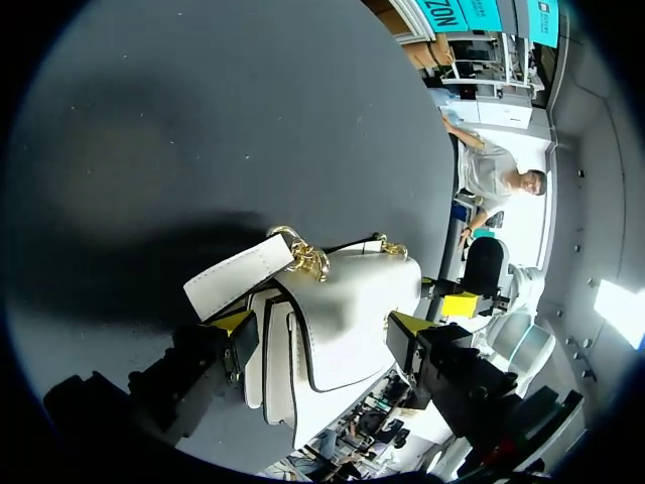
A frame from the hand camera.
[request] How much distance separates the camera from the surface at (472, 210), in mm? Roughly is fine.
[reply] Its depth is about 3605 mm.
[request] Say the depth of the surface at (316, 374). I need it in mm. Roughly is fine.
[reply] It's 90 mm away.
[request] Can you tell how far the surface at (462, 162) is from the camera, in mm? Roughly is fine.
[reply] Its depth is about 1262 mm.
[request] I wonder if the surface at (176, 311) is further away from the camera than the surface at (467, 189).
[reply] nope
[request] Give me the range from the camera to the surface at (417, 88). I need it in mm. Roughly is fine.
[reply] The surface at (417, 88) sits about 280 mm away.
